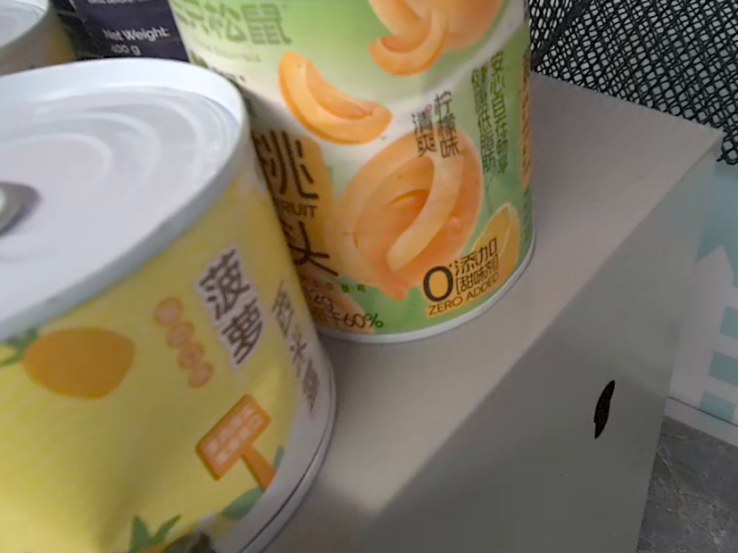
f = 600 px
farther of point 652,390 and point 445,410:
point 652,390
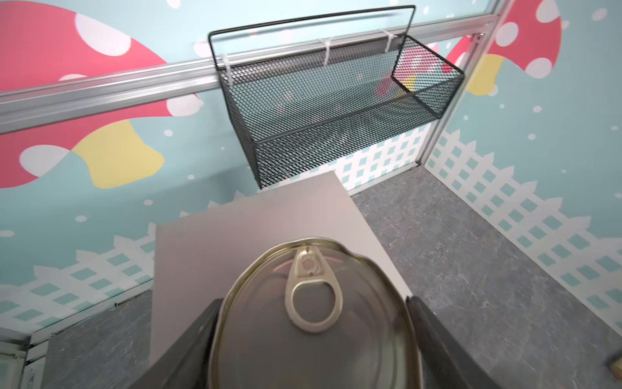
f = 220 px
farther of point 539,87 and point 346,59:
point 539,87
